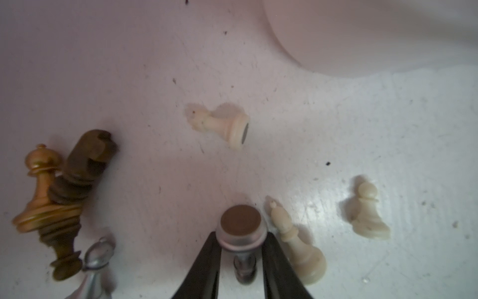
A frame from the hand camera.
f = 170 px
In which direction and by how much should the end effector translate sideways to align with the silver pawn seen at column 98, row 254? 8.1 cm to the left
